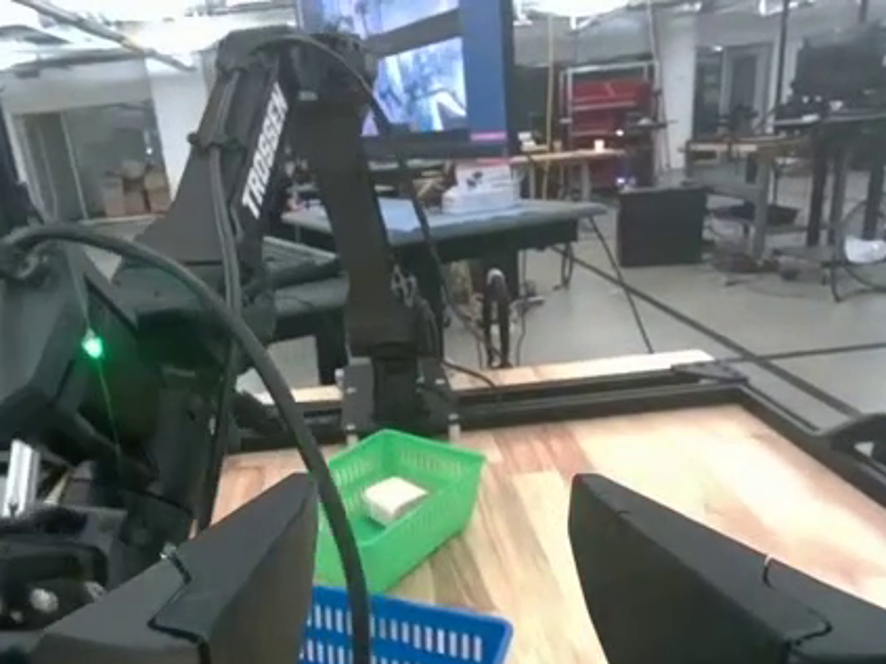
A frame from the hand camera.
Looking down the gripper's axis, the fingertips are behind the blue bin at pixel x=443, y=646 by 8 in.
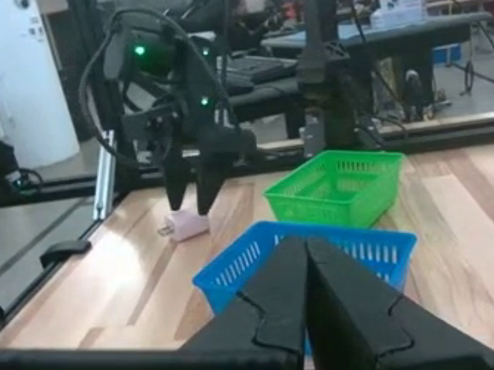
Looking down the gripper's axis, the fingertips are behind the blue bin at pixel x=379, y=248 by 10 in.
